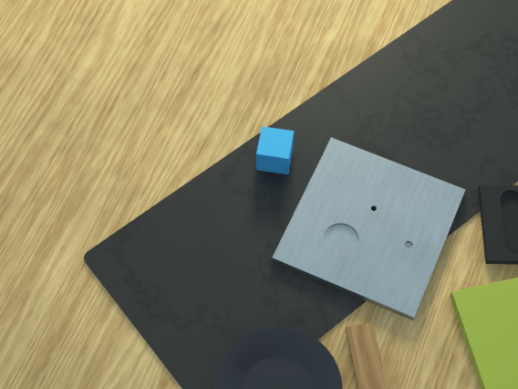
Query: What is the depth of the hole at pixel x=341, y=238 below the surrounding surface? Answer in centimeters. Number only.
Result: 0.4
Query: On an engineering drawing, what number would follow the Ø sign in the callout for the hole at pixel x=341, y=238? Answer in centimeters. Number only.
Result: 4.2
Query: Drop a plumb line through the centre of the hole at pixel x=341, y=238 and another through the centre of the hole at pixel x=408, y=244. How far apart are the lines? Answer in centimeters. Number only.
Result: 8.0
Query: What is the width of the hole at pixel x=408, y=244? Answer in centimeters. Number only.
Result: 1.0
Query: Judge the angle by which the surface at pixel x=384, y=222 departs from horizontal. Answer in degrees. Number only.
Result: 0
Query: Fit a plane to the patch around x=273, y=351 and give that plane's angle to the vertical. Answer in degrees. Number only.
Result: 61
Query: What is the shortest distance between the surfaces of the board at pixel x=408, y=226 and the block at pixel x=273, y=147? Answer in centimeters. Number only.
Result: 2.9
